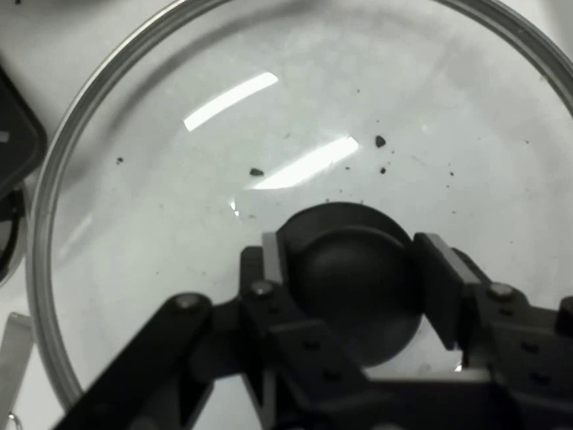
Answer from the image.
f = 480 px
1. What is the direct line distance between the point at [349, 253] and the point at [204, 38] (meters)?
approx. 0.141 meters
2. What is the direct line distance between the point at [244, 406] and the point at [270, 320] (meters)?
approx. 0.180 meters
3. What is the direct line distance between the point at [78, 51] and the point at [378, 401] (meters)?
approx. 0.222 meters
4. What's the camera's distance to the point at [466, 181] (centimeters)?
approx. 25.2 centimeters
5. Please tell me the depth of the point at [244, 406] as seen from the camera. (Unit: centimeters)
approx. 27.1 centimeters
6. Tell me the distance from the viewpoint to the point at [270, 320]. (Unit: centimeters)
approx. 11.2 centimeters
